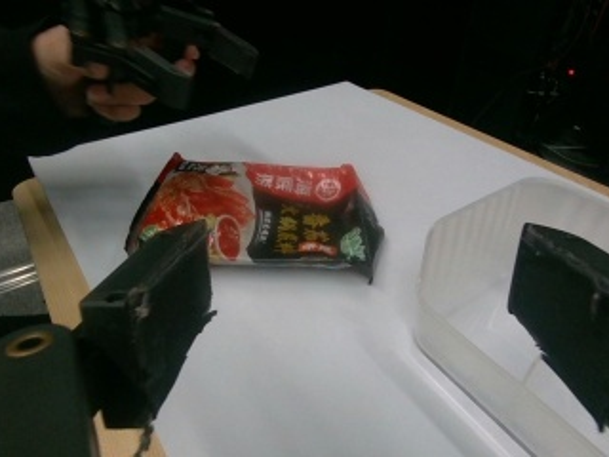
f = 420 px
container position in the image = (467, 267)
